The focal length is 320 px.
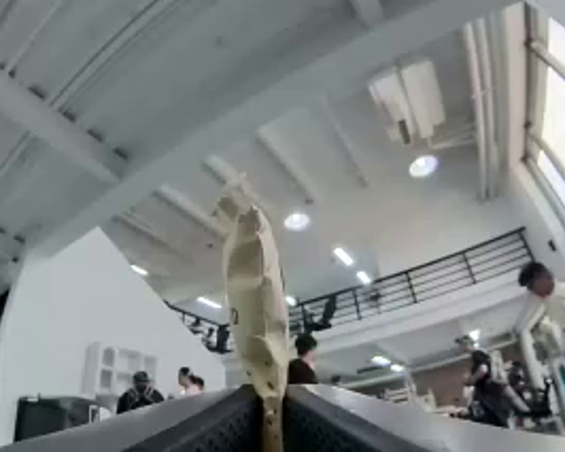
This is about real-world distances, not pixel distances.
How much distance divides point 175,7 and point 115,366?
392.9 centimetres

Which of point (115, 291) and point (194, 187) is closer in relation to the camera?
point (115, 291)

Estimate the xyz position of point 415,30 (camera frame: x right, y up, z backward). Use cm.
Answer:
(63.9, 92.8, -134.8)

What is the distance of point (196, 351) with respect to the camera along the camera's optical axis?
530.0cm

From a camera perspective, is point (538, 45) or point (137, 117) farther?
point (538, 45)

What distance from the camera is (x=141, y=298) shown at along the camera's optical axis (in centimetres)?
454.5

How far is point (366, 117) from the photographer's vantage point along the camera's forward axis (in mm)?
5815

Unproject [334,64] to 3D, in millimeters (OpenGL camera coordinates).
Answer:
(261, 792, -1480)

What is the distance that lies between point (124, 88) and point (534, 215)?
6.36 metres

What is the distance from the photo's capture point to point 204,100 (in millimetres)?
1794

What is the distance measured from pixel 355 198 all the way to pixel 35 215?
6.62 metres

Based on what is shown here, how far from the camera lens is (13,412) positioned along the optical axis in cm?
192.8

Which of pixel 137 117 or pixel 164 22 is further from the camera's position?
pixel 137 117

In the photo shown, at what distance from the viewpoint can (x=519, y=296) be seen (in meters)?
5.19

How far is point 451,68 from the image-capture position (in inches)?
182.96

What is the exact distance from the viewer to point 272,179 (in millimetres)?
7157

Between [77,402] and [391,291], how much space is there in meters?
5.99

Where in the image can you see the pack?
(258,323)
